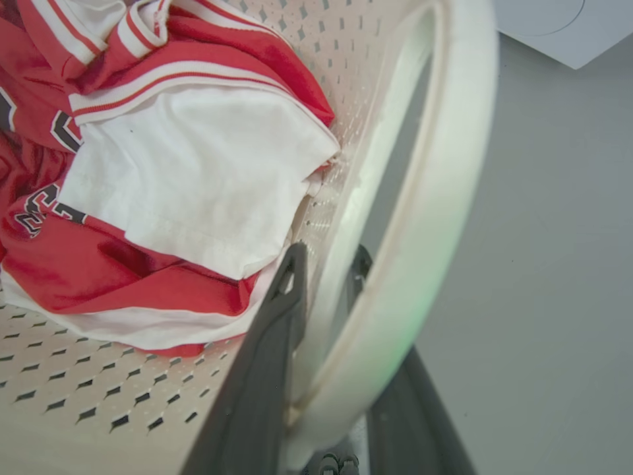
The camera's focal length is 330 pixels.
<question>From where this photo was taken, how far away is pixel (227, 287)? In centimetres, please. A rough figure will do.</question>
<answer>21 centimetres</answer>
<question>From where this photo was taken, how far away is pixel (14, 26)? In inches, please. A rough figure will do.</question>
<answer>8 inches</answer>
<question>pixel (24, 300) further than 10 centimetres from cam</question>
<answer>yep</answer>
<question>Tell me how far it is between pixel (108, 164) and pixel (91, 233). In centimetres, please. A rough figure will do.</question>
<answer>4 centimetres</answer>
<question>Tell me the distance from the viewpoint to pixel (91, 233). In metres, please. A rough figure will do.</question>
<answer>0.19 metres</answer>
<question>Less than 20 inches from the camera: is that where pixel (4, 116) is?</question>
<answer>yep</answer>
